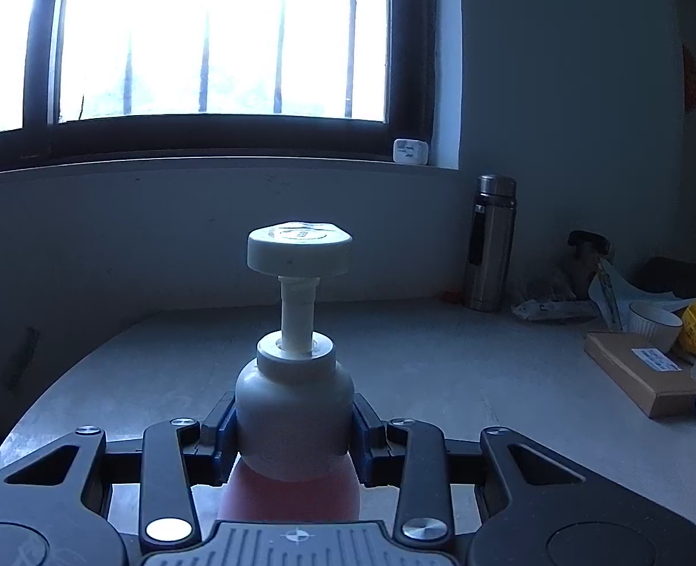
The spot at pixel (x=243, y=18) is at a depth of 0.79 metres.
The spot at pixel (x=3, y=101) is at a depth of 0.61 metres.
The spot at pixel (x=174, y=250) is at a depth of 0.71 metres.
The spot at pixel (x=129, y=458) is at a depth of 0.08 metres.
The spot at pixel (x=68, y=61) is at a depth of 0.69 metres.
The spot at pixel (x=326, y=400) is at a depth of 0.11 metres.
